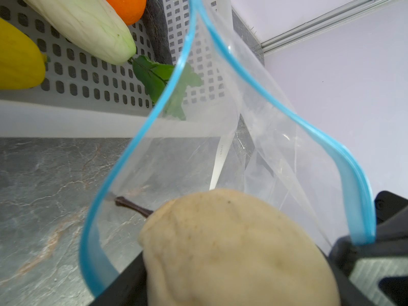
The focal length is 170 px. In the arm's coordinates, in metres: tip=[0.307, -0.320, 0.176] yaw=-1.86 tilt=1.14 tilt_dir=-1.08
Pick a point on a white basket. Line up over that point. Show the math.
White basket: at (59, 119)
Going straight down, the gripper lands at: (96, 224)
Offset right in the image ≈ -0.065 m
Offset up in the image ≈ 0.061 m
Image right, in the arm's axes = (cos(yaw), sin(yaw)) = (cos(-1.86), sin(-1.86)) = (-0.285, -0.958)
Image up, in the arm's axes = (-sin(yaw), cos(yaw)) = (0.958, -0.285)
Move = offset right × image right + offset up × image up = -0.065 × (-0.285, -0.958) + 0.061 × (0.958, -0.285) = (0.077, 0.045) m
Target = tip + move = (0.307, -0.320) + (0.077, 0.045) = (0.384, -0.275) m
Distance to move = √(0.077² + 0.045²) = 0.089 m
Lined up before moving (within 0.02 m)? 0.089 ≥ 0.02, so no
